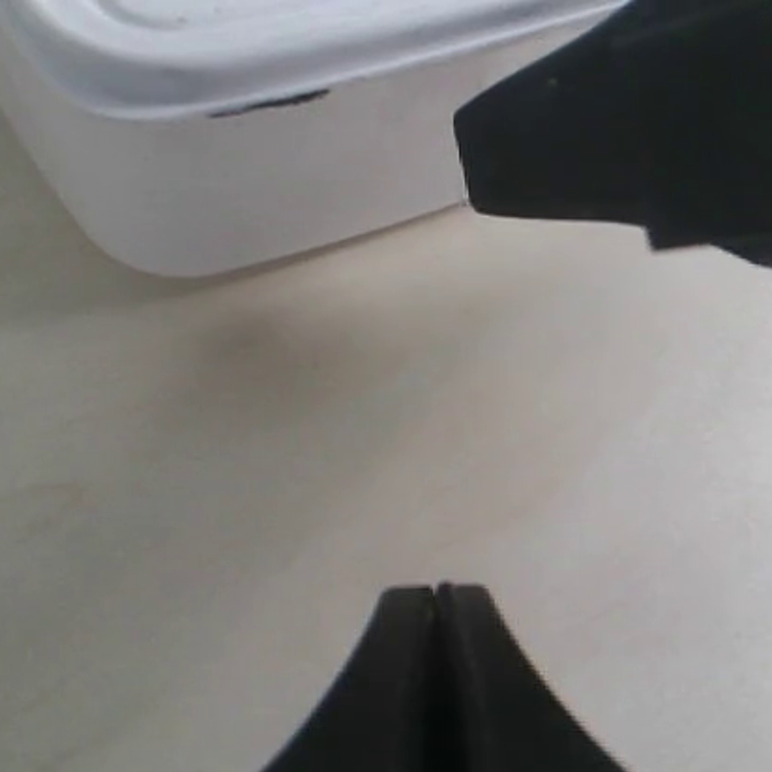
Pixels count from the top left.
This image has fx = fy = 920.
lateral correction for the container near (x=244, y=160): left
the container near (x=244, y=160) height off gripper centerline, wrist view (cm; use signs: + is up): +5.5
fingertip plane to the container near (x=244, y=160) (cm): 7.2
